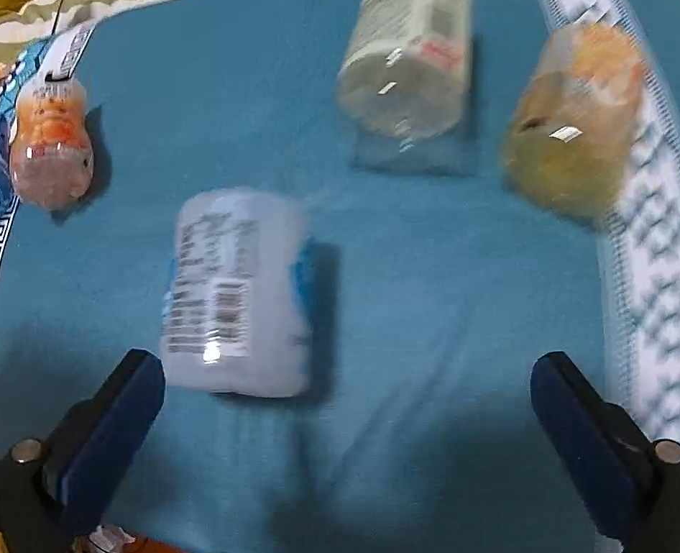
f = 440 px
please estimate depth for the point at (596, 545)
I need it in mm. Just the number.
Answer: 146
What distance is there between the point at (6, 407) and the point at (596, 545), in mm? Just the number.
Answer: 343
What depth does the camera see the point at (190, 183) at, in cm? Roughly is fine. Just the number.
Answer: 24
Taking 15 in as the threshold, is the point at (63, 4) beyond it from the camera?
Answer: yep
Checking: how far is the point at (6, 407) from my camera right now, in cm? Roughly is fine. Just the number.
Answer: 22
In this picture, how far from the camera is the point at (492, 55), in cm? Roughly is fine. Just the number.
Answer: 23
